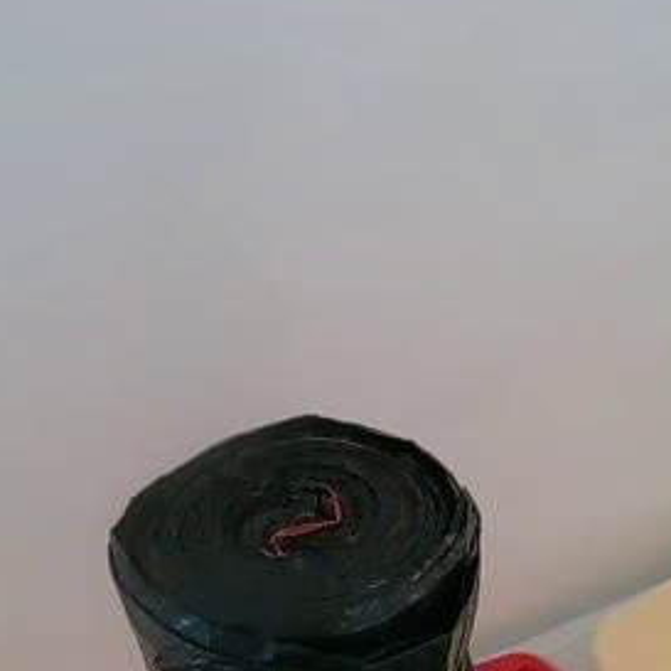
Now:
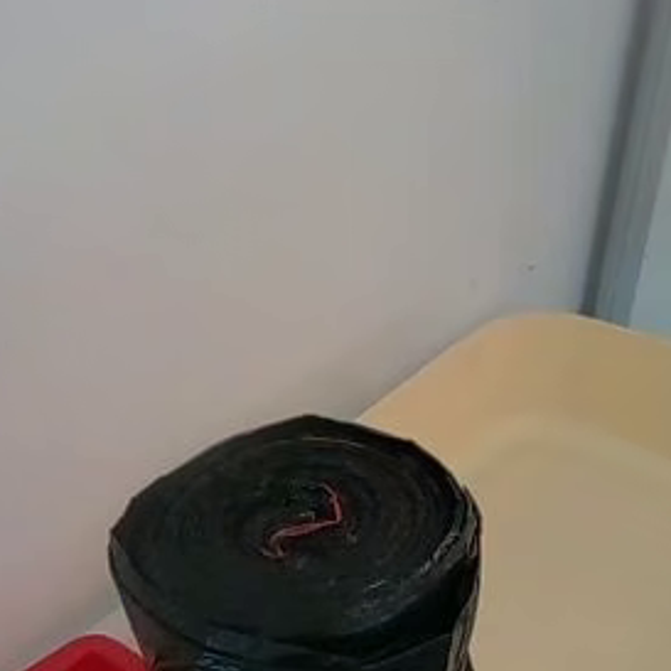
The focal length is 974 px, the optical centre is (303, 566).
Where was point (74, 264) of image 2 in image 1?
[571, 346]
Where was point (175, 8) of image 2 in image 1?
out of view
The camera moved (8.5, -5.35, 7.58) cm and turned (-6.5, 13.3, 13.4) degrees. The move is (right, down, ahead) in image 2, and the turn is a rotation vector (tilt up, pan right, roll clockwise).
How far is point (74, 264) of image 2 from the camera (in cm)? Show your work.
In image 1: (571, 346)
Lens distortion: small
Corrected for the turn = (571, 346) rotated by (6.5, -13.3, -13.4) degrees = (275, 204)
Disparity in x = 275 − 74 = 201 px
Pixels from centre = 275 − 303 = -28 px
Depth = (focal length × move right − pixels from centre × move ahead) ÷ disparity = (974 × 8.5 − (-28) × 7.58) ÷ 201 = (8279 − (-212.24)) ÷ 201 = 8491.24 ÷ 201 = 42.2 cm
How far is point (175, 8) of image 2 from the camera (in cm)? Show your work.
In image 1: out of view, so can't triangulate
Depth ≈ 40.2 cm
